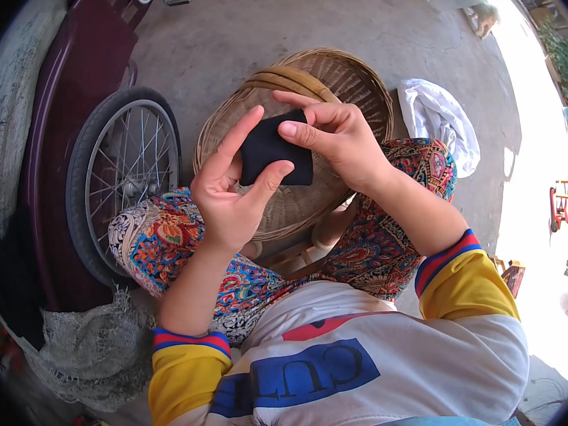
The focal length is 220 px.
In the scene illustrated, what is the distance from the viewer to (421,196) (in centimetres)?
20.5

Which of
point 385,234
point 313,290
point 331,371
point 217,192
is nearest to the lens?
point 217,192

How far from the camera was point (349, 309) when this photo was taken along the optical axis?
0.316 meters

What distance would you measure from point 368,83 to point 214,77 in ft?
1.671

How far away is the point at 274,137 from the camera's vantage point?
0.581 feet

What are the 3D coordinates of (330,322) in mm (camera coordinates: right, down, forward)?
(65, 157, 279)

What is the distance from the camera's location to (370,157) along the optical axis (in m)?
0.179

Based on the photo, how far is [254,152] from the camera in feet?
0.559

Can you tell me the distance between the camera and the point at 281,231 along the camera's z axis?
1.569 feet

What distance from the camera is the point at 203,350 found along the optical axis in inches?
8.97

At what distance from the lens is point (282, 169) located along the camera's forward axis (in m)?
0.178

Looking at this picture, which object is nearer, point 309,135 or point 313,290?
point 309,135

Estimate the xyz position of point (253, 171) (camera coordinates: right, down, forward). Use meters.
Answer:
(-0.025, -0.034, 0.177)

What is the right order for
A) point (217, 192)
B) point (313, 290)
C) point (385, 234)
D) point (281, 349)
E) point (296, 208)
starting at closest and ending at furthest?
point (217, 192) < point (281, 349) < point (385, 234) < point (313, 290) < point (296, 208)

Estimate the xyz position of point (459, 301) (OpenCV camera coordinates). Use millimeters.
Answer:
(204, 106, 177)

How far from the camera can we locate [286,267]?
721mm

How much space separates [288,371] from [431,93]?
858 mm

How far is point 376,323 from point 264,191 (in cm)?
21.2

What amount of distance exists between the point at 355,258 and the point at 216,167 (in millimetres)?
310

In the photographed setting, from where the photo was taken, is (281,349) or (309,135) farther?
(281,349)

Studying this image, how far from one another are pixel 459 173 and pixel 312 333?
2.584 ft

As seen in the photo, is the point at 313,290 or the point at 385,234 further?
the point at 313,290

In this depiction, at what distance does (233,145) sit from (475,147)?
96.8 centimetres
